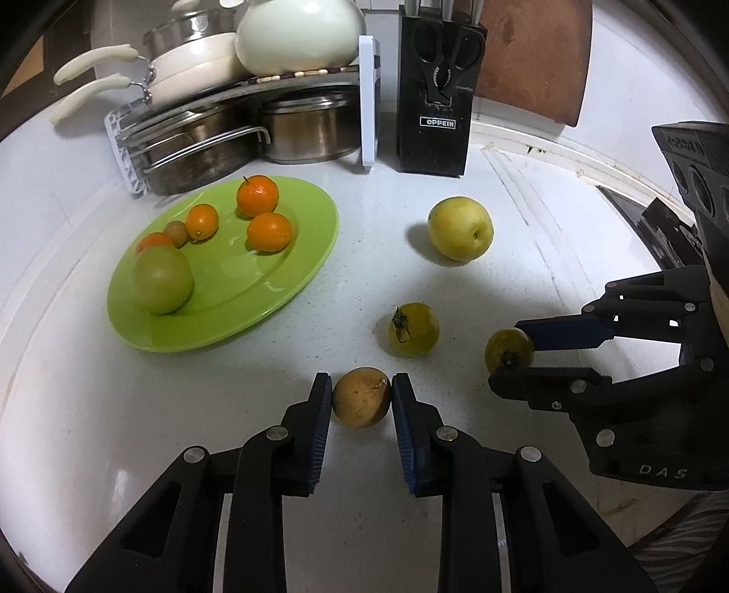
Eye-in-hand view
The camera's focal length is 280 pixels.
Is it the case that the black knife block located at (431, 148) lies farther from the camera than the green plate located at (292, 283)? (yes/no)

Yes.

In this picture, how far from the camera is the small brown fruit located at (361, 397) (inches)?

4.3 in.

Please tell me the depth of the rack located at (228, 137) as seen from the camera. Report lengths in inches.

10.8 in.

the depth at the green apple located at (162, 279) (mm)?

150 mm.

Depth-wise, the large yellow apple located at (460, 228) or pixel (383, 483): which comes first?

Pixel (383, 483).

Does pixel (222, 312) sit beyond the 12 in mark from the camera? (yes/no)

No.

